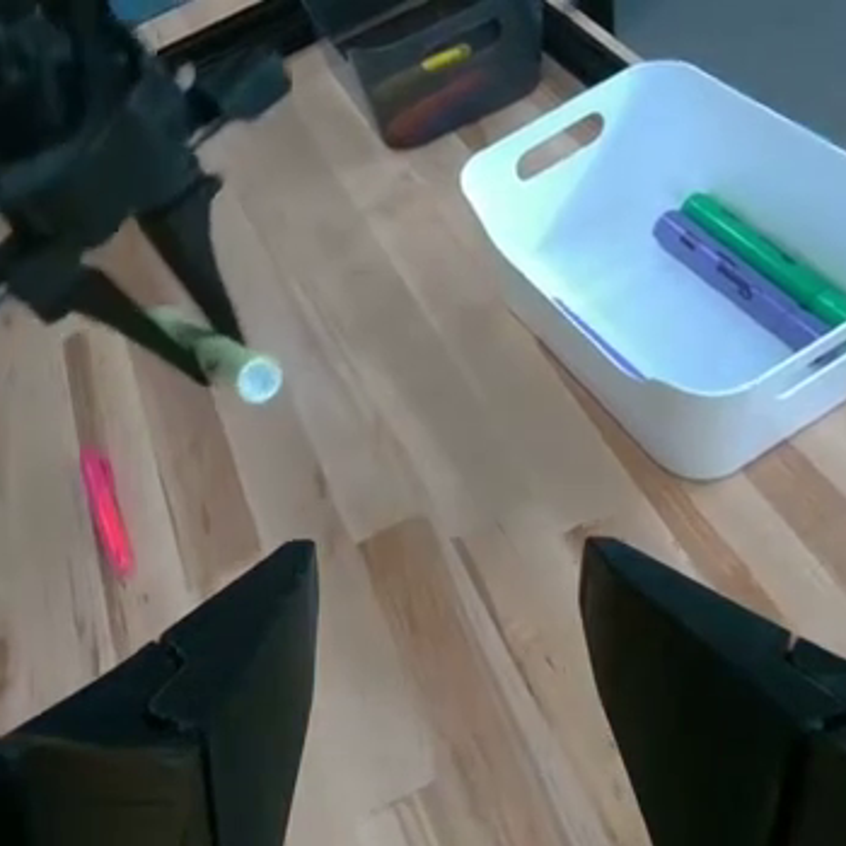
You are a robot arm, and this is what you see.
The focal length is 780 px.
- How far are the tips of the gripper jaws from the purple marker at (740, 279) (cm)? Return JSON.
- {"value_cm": 34.8}
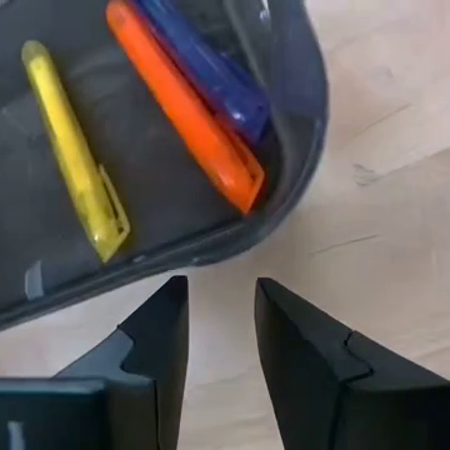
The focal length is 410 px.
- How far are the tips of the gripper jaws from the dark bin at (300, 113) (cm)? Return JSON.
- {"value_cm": 7.0}
